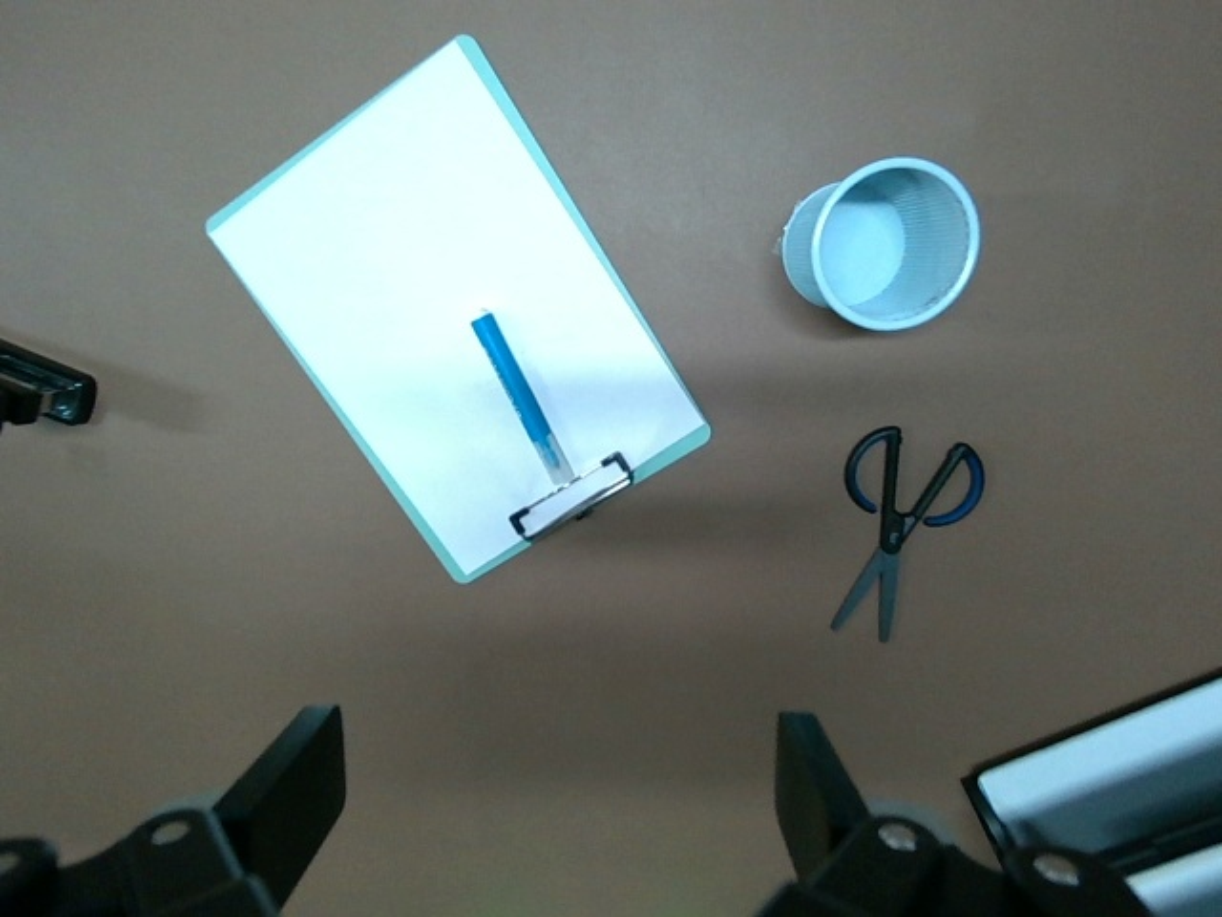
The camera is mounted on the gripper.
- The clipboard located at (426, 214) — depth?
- 49.1 cm
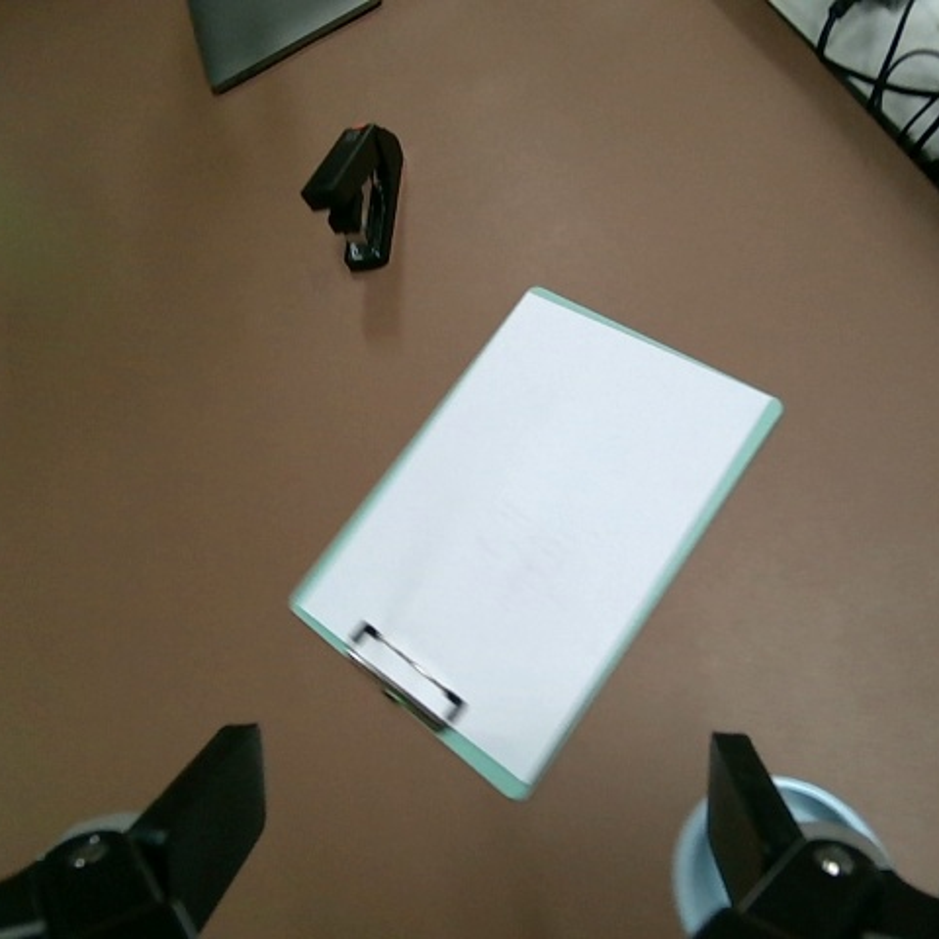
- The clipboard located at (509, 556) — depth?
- 51.5 cm
